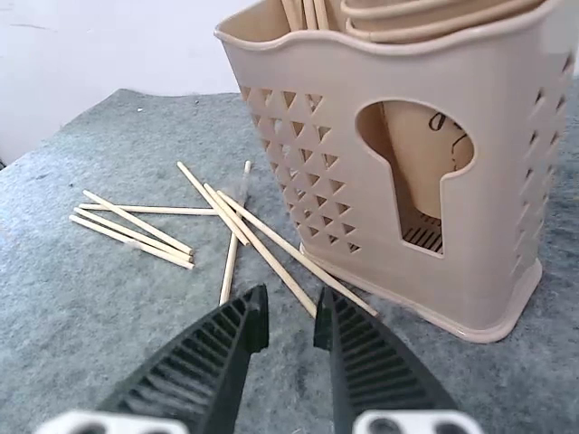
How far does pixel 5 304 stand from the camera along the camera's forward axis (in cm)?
33.3

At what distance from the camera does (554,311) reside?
21.2cm

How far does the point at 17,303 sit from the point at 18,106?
0.822m

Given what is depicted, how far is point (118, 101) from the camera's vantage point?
68.9cm

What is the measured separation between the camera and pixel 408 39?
5.46 inches

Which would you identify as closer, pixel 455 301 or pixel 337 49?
pixel 337 49

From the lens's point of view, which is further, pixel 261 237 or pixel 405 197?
pixel 261 237

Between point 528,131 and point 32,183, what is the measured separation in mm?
545

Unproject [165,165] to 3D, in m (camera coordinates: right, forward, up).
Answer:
(-0.151, 0.460, 0.059)

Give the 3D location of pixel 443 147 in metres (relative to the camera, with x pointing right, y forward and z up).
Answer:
(0.060, 0.170, 0.029)

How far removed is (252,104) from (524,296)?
6.83 inches

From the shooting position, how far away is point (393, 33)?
0.141 meters

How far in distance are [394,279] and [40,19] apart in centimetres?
80.8

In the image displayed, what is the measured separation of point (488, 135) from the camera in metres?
0.139

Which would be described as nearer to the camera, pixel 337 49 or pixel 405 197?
pixel 337 49

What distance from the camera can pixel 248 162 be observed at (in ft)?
1.337

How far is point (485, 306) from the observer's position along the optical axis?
0.196m
